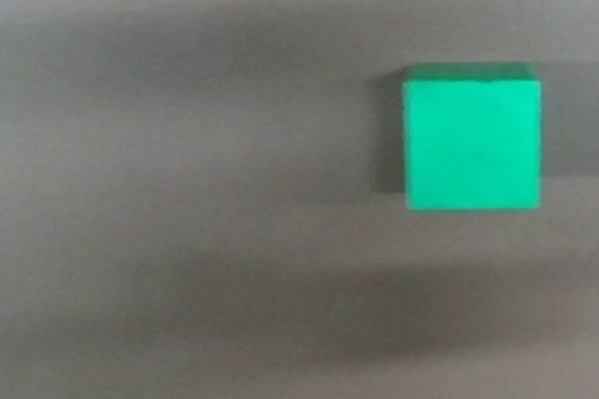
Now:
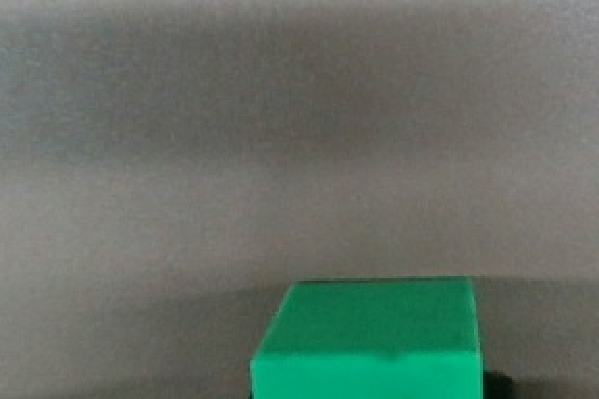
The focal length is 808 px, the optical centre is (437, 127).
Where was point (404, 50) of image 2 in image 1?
out of view
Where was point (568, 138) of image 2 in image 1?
out of view
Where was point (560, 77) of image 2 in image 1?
out of view
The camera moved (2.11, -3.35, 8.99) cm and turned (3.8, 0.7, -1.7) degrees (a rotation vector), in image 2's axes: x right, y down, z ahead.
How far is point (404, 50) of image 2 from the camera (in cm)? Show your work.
Same point in image 1: out of view, so can't triangulate
Depth ≈ 14.3 cm
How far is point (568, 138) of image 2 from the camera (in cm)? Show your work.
Same point in image 1: out of view, so can't triangulate
Depth ≈ 14.5 cm
